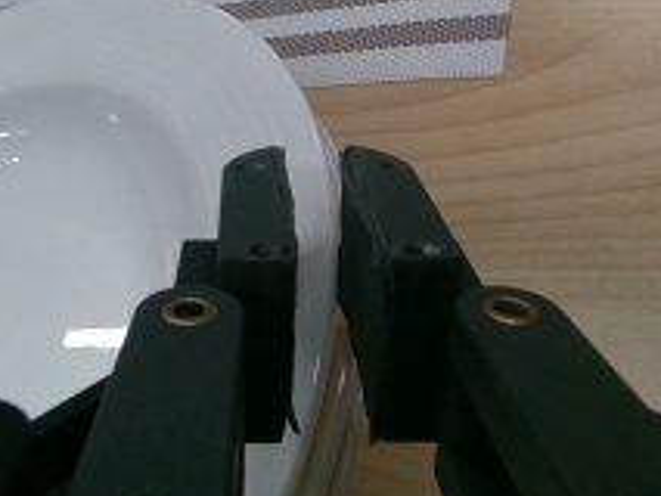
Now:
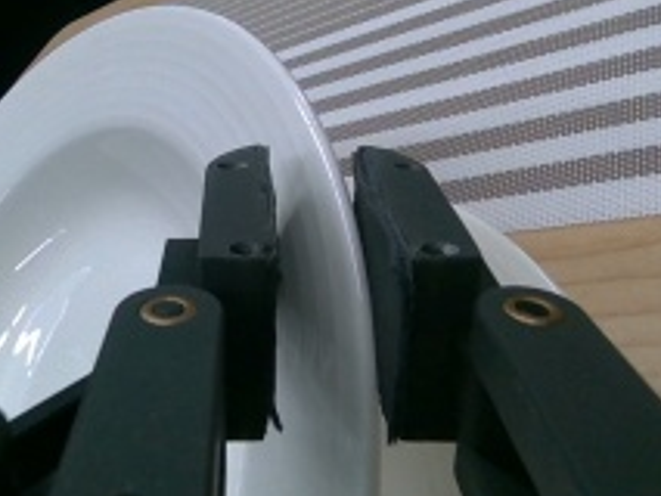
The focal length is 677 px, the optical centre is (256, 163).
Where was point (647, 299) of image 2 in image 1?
[399, 149]
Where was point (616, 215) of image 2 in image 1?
[388, 77]
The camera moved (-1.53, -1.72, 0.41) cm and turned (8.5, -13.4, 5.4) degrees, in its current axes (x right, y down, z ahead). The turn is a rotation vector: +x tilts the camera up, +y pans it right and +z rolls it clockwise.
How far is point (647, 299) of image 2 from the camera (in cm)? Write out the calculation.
Match in image 1: (399, 149)
Lens distortion: small
With the camera's turn undone = (399, 149) rotated by (-8.5, 13.4, -5.4) degrees = (581, 231)
Disparity in y = 231 − 299 = -68 px
Pixels from centre = 231 − 163 = 68 px
Depth = (focal length × move down − pixels from centre × move ahead) ÷ disparity = (677 × (-1.72) − 68 × 0.41) ÷ (-68) = (-1164.44 − 27.88) ÷ (-68) = -1192.32 ÷ (-68) = 17.5 cm
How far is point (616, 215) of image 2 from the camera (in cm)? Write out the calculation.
Match in image 1: (388, 77)
Lens distortion: small
With the camera's turn undone = (388, 77) rotated by (-8.5, 13.4, -5.4) degrees = (557, 155)
Disparity in y = 155 − 215 = -60 px
Pixels from centre = 155 − 163 = -8 px
Depth = (focal length × move down − pixels from centre × move ahead) ÷ disparity = (677 × (-1.72) − (-8) × 0.41) ÷ (-60) = (-1164.44 − (-3.28)) ÷ (-60) = -1161.16 ÷ (-60) = 19.4 cm
